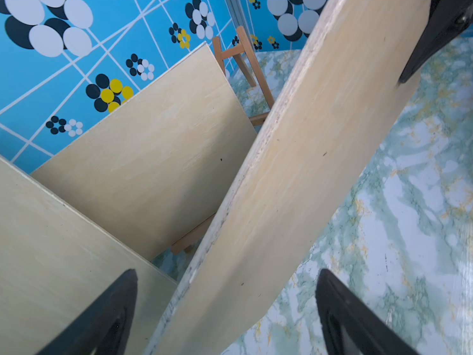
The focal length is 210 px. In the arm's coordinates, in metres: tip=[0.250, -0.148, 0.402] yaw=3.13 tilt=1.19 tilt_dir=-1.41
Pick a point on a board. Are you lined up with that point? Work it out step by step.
Board: pixel (342, 100)
Going straight down, the gripper lands at: (312, 328)
Gap right in the image ≈ 0.087 m
Gap up in the image ≈ 0.112 m
Image right, in the arm's axes = (cos(yaw), sin(yaw)) = (cos(3.13), sin(3.13)) = (-1.000, 0.012)
Image up, in the arm's axes = (-sin(yaw), cos(yaw)) = (-0.012, -1.000)
Move = gap right × image right + gap up × image up = 0.087 × (-1.000, 0.012) + 0.112 × (-0.012, -1.000) = (-0.088, -0.111) m
Goal = tip + move = (0.250, -0.148) + (-0.088, -0.111) = (0.162, -0.259) m
Distance to move = √((-0.088)² + (-0.111)²) = 0.142 m
Lined up (within 0.02 m)? 0.142 ≥ 0.02, so no
